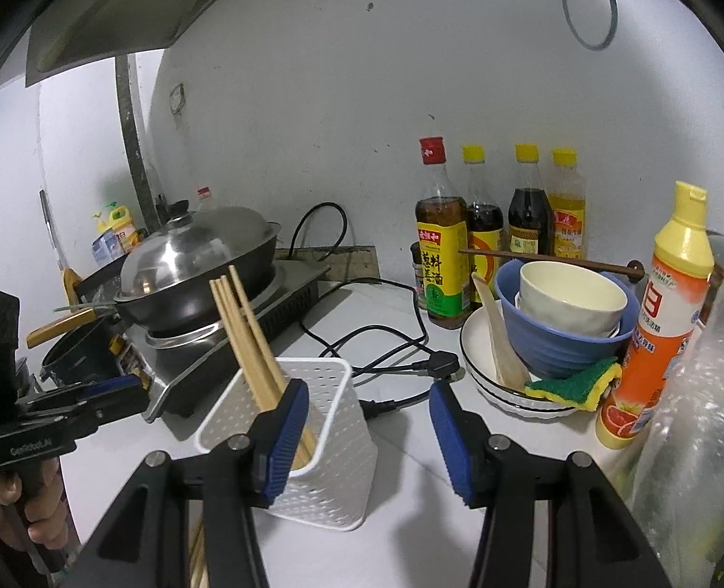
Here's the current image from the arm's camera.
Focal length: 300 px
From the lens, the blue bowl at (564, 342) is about 19.3 cm away.
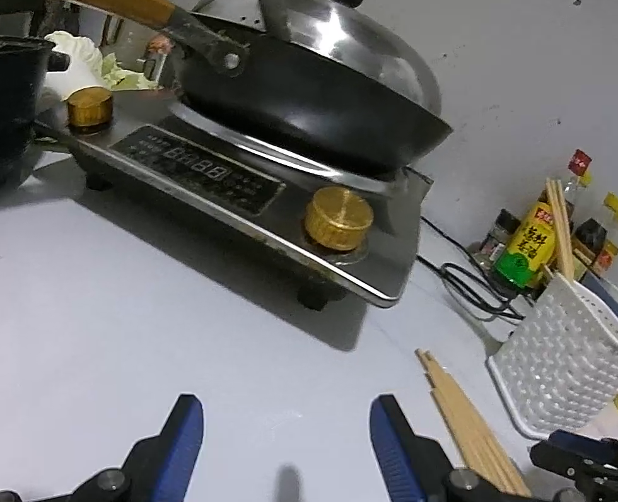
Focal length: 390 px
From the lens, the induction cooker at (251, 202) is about 25.2 cm away.
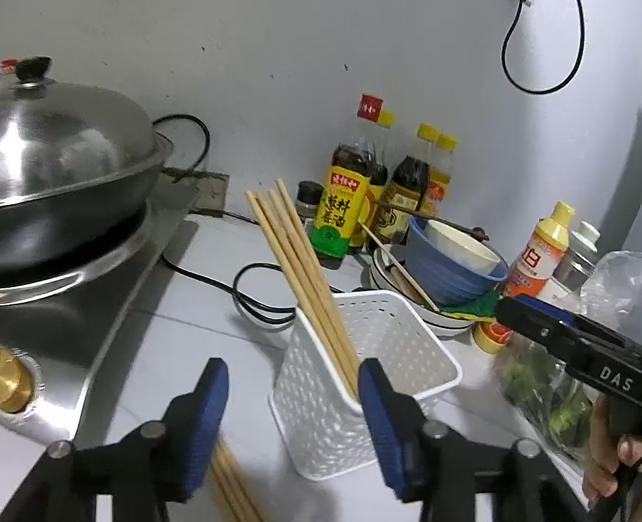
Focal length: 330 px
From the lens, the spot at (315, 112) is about 50.2 cm away.
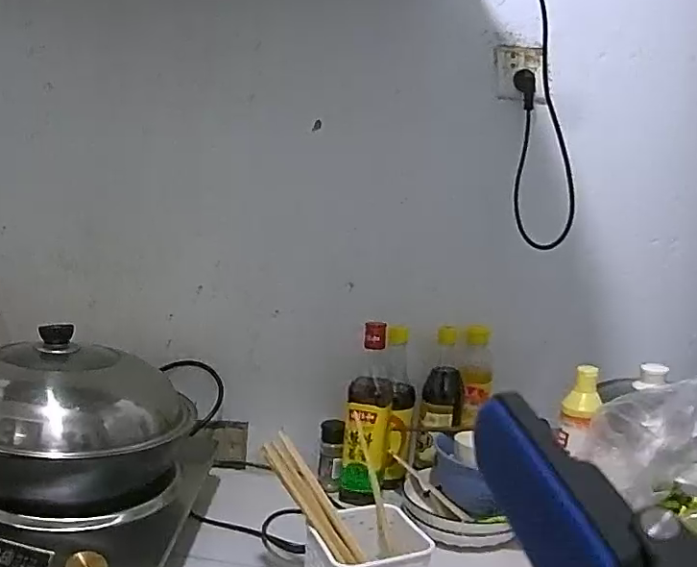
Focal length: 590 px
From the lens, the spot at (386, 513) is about 58.3 cm away.
